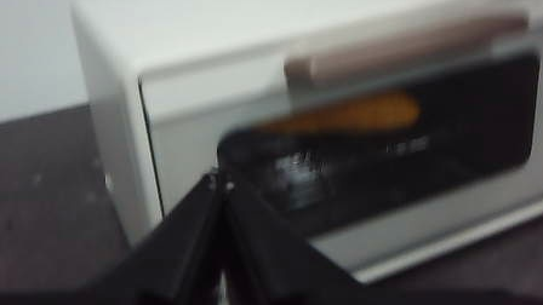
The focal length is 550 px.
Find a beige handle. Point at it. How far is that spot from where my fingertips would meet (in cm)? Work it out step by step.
Where the fingertips would meet: pixel (225, 207), depth ≈ 12.3 cm
Beige handle: pixel (318, 69), depth ≈ 25.9 cm
Forward = object depth − fingertip depth = 25.9 − 12.3 = 13.6 cm
Right of the fingertips ≈ 4.5 cm
Down from the fingertips ≈ -3.2 cm
Straight-line distance = √(forward² + right² + down²) = √(13.6² + 4.5² + (-3.2)²) = 14.7 cm
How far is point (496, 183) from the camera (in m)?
0.375
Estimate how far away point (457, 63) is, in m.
0.321
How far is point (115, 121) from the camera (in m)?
0.312
